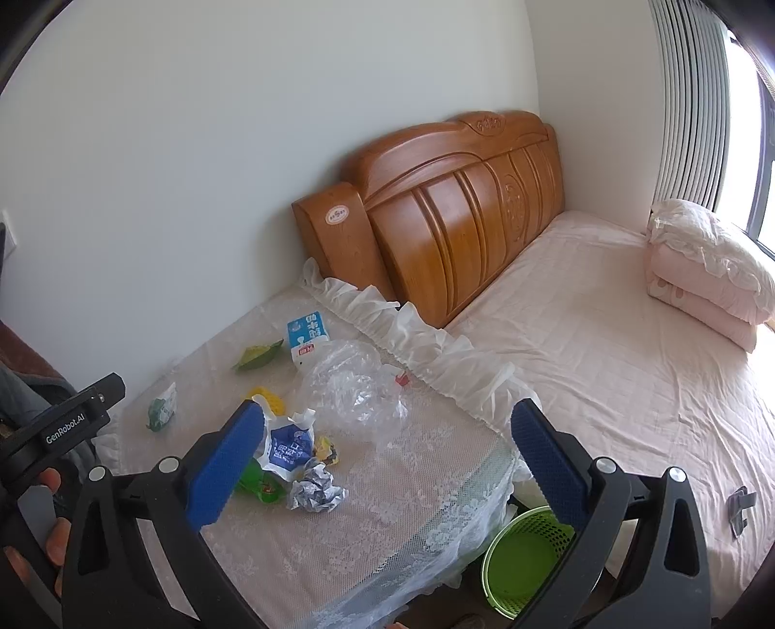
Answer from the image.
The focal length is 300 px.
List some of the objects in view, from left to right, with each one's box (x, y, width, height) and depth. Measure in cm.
- green leaf: [234, 339, 50, 32], 49.1 cm
- blue white plastic wrapper: [252, 395, 63, 87], 31.2 cm
- blue white carton: [287, 311, 42, 58], 48.1 cm
- wooden headboard: [293, 111, 270, 216], 74.7 cm
- bed: [294, 112, 481, 504], 82.1 cm
- clear plastic bag: [295, 341, 113, 108], 36.3 cm

